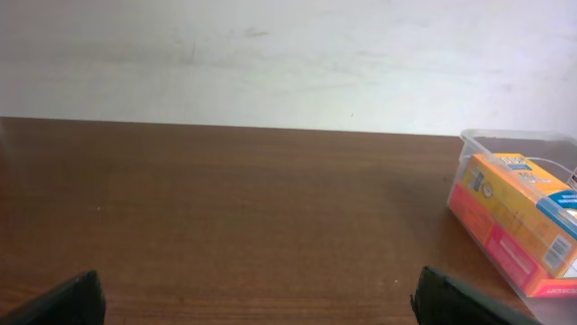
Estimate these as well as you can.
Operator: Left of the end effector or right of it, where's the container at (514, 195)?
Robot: right
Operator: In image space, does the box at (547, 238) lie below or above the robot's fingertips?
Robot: above
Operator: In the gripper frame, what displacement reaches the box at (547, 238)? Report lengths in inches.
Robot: 9.7 to the right, 3.9 down and 5.9 forward
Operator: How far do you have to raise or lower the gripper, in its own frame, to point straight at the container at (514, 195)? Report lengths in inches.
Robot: 3.3 down
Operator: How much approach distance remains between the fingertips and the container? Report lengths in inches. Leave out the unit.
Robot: 7.7
